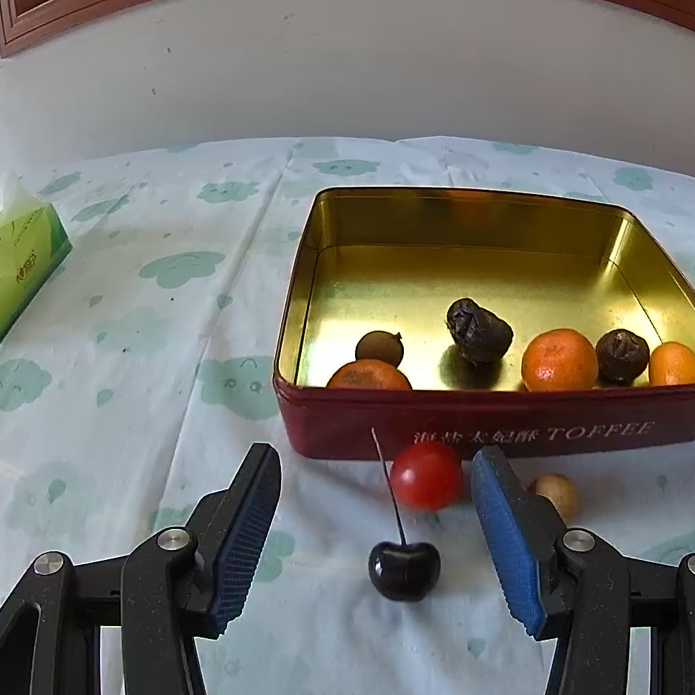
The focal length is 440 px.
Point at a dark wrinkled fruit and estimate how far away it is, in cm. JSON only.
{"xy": [481, 336], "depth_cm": 22.3}
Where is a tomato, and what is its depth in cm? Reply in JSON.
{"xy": [425, 473], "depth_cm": 17.0}
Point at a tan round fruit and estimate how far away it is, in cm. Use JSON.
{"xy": [545, 482], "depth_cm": 17.0}
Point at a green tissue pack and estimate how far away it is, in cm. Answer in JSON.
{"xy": [14, 242], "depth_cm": 26.1}
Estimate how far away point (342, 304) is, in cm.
28.1
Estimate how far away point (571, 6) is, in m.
0.44
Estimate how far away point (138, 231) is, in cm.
35.4
